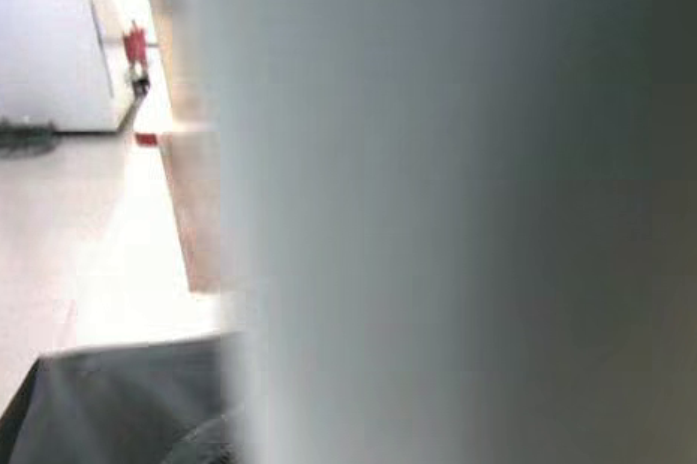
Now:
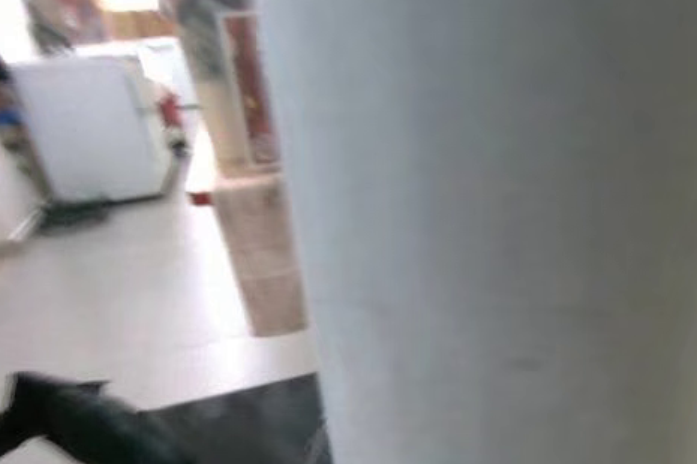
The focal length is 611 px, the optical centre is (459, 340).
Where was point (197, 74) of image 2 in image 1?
[159, 5]
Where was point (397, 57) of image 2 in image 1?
out of view
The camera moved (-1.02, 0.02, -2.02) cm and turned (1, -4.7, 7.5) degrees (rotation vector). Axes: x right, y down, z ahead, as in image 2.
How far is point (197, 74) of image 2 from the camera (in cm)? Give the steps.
Match in image 1: (159, 5)
Lens distortion: small
With the camera's turn undone = (159, 5) rotated by (-1, 4.7, -7.5) degrees = (183, 68)
Shift in x = 183 - 197 = -14 px
Pixels from centre = 183 - 459 = -276 px
Depth = (focal length × move right - pixels from centre × move ahead) / shift = (611 × (-1.02) - (-276) × (-2.02)) / (-14) = (-623.22 - 557.52) / (-14) = -1180.74 / (-14) = 84.3 cm
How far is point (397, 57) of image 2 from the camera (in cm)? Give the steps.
Match in image 1: out of view, so can't triangulate
Depth by eye ≈ 4.1 cm
